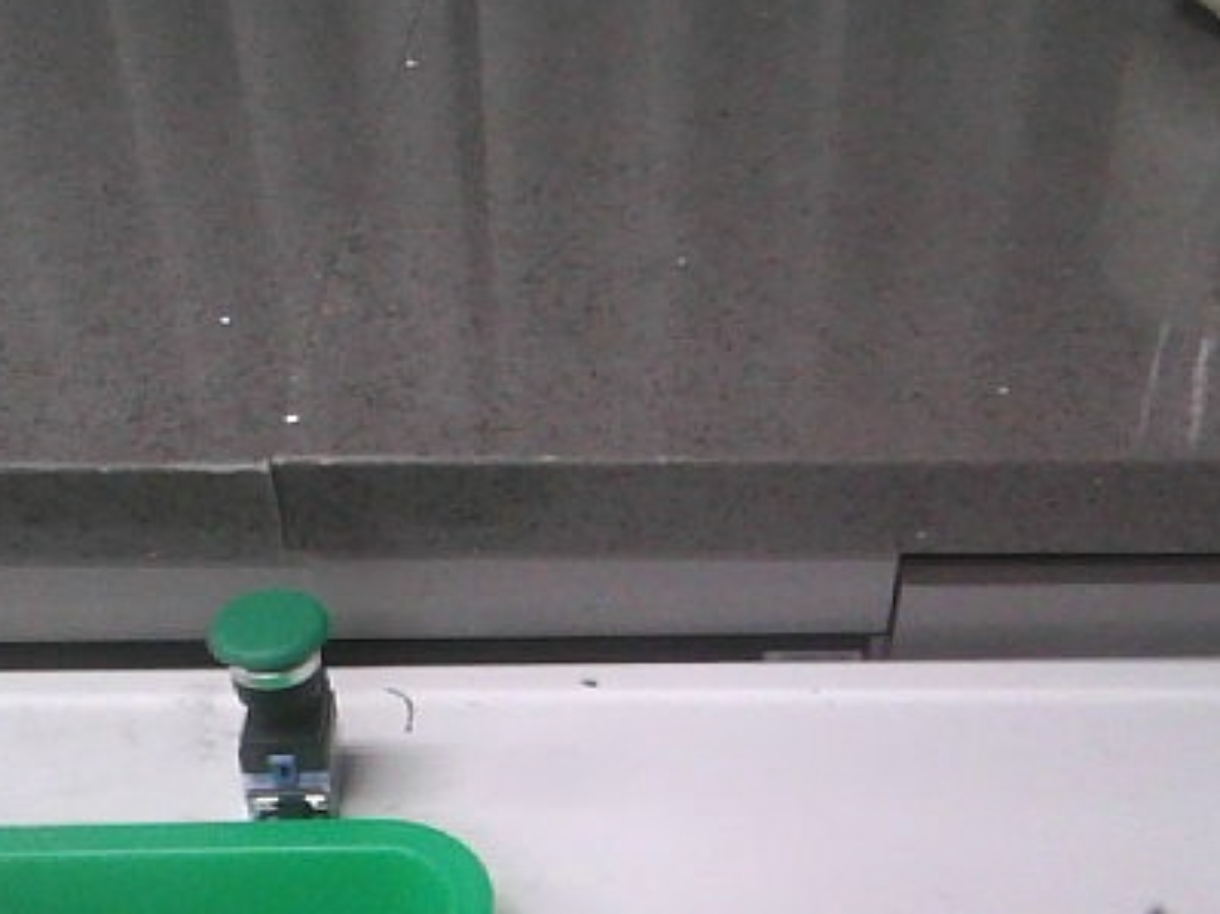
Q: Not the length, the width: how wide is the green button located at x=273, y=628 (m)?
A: ~0.037 metres
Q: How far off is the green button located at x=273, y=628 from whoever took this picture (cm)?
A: ~47.9 centimetres
